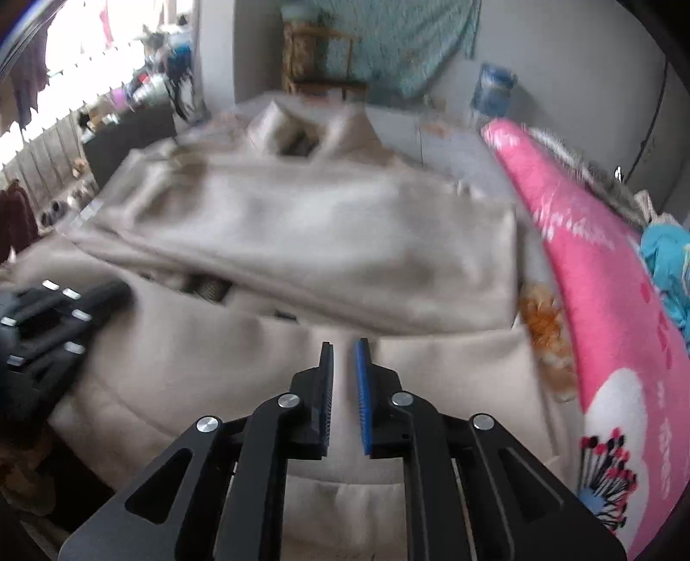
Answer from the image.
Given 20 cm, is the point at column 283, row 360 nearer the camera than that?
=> Yes
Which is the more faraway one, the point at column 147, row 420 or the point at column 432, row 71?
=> point at column 432, row 71
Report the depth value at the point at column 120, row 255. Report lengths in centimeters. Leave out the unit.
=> 17.3
